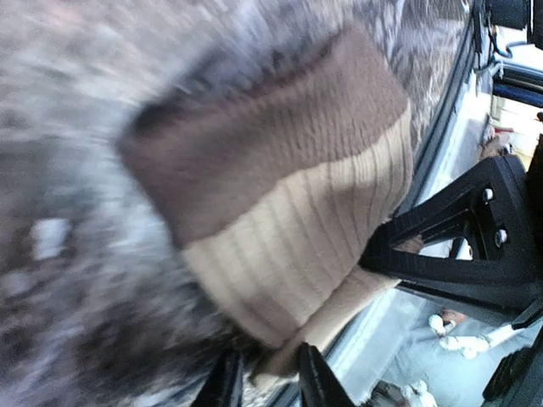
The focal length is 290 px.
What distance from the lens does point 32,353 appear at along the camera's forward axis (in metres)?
0.04

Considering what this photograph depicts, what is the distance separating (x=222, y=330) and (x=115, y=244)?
50 millimetres

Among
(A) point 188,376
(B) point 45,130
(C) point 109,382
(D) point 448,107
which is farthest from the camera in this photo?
(D) point 448,107

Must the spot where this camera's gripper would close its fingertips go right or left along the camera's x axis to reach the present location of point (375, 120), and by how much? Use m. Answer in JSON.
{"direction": "right", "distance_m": 0.038}

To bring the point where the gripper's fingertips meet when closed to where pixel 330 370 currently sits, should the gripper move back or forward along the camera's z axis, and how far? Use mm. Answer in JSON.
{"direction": "back", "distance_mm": 20}

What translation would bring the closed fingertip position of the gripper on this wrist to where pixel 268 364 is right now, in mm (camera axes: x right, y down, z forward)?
(-1, 10, 12)

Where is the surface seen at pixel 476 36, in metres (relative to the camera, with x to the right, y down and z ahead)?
(0.266, -0.211, 0.255)

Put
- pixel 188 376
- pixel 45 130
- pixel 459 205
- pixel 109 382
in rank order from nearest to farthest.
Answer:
1. pixel 45 130
2. pixel 109 382
3. pixel 188 376
4. pixel 459 205

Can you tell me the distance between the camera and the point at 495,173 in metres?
0.10

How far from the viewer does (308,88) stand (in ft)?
0.25

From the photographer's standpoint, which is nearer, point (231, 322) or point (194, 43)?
point (194, 43)

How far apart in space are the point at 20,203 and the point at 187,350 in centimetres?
6.3

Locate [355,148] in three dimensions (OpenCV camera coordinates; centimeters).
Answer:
(2.9, -1.8, 9.1)

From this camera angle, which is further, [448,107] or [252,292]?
[448,107]

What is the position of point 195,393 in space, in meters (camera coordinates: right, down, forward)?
(-0.025, 0.068, 0.089)

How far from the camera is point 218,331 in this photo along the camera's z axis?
87 millimetres

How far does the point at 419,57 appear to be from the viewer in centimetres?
13.6

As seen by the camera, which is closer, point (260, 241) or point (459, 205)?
point (260, 241)

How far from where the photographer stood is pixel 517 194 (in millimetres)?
88

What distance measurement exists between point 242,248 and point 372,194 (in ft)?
0.19

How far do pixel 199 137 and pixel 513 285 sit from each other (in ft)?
0.36

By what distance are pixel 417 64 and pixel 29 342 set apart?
19.7 cm

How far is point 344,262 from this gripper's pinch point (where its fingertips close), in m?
0.04

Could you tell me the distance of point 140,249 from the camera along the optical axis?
0.192 ft

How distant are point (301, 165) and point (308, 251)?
28mm

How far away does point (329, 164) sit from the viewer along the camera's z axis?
0.08 meters

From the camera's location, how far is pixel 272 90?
7.0 centimetres
